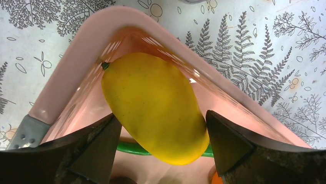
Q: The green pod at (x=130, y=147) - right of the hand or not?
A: no
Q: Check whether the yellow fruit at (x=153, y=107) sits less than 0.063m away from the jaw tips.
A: yes
